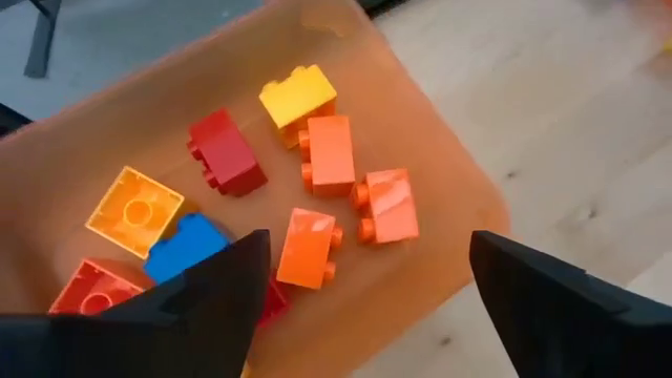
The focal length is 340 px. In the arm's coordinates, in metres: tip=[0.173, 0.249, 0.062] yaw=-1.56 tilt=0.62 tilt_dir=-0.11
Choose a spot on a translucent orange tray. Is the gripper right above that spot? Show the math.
Translucent orange tray: at (64, 158)
Where the gripper would land: (348, 264)
Error right in the picture ≈ -0.116 m
Error up in the picture ≈ 0.038 m
Picture right, in the arm's axes = (cos(yaw), sin(yaw)) = (cos(-1.56), sin(-1.56)) = (0.011, -1.000)
Picture up, in the arm's axes = (-sin(yaw), cos(yaw)) = (1.000, 0.011)
Move = error right · picture right + error up · picture up = -0.116 · (0.011, -1.000) + 0.038 · (1.000, 0.011) = (0.037, 0.116) m
Goal = tip + move = (0.173, 0.249) + (0.037, 0.116) = (0.210, 0.365) m
Distance to move = √(0.037² + 0.116²) = 0.122 m
Lined up (within 0.02 m)? 0.122 ≥ 0.02, so no
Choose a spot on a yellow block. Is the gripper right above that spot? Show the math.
Yellow block: at (297, 99)
Where the gripper would land: (348, 264)
Error right in the picture ≈ -0.026 m
Error up in the picture ≈ 0.072 m
Picture right, in the arm's axes = (cos(yaw), sin(yaw)) = (cos(-1.56), sin(-1.56)) = (0.011, -1.000)
Picture up, in the arm's axes = (-sin(yaw), cos(yaw)) = (1.000, 0.011)
Move = error right · picture right + error up · picture up = -0.026 · (0.011, -1.000) + 0.072 · (1.000, 0.011) = (0.072, 0.027) m
Goal = tip + move = (0.173, 0.249) + (0.072, 0.027) = (0.245, 0.276) m
Distance to move = √(0.072² + 0.027²) = 0.077 m
Lined up (within 0.02 m)? 0.077 ≥ 0.02, so no
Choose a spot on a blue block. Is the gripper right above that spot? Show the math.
Blue block: at (179, 252)
Where the gripper would land: (348, 264)
Error right in the picture ≈ -0.074 m
Error up in the picture ≈ 0.004 m
Picture right, in the arm's axes = (cos(yaw), sin(yaw)) = (cos(-1.56), sin(-1.56)) = (0.011, -1.000)
Picture up, in the arm's axes = (-sin(yaw), cos(yaw)) = (1.000, 0.011)
Move = error right · picture right + error up · picture up = -0.074 · (0.011, -1.000) + 0.004 · (1.000, 0.011) = (0.003, 0.074) m
Goal = tip + move = (0.173, 0.249) + (0.003, 0.074) = (0.176, 0.323) m
Distance to move = √(0.003² + 0.074²) = 0.074 m
Lined up (within 0.02 m)? 0.074 ≥ 0.02, so no
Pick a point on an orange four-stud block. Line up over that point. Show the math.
Orange four-stud block: at (307, 268)
Where the gripper would land: (348, 264)
Error right in the picture ≈ -0.021 m
Error up in the picture ≈ -0.003 m
Picture right, in the arm's axes = (cos(yaw), sin(yaw)) = (cos(-1.56), sin(-1.56)) = (0.011, -1.000)
Picture up, in the arm's axes = (-sin(yaw), cos(yaw)) = (1.000, 0.011)
Move = error right · picture right + error up · picture up = -0.021 · (0.011, -1.000) + (-0.003) · (1.000, 0.011) = (-0.003, 0.021) m
Goal = tip + move = (0.173, 0.249) + (-0.003, 0.021) = (0.170, 0.270) m
Distance to move = √((-0.003)² + 0.021²) = 0.021 m
Lined up already (within 0.02 m)? 0.021 ≥ 0.02, so no
